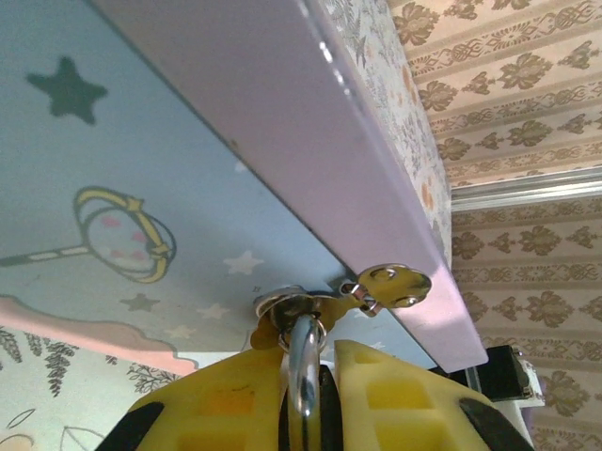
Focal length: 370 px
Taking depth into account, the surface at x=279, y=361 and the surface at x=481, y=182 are 0.841 m apart.
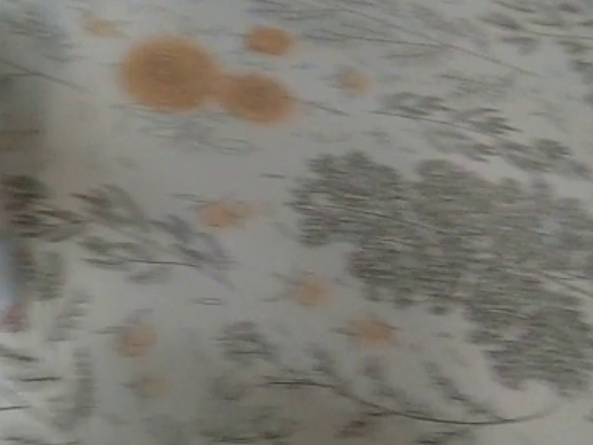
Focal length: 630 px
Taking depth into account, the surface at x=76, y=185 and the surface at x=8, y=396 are 0.088 m apart.
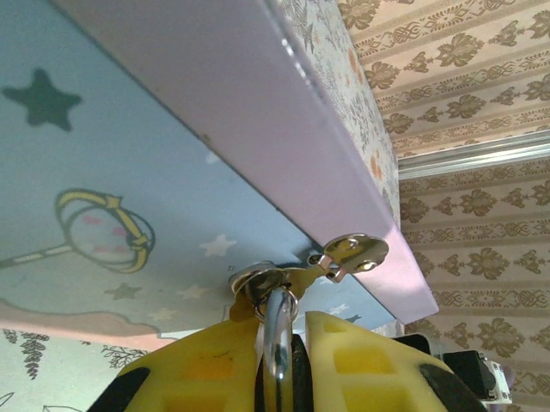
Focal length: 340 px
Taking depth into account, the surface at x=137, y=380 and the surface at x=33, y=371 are 0.081 m apart.
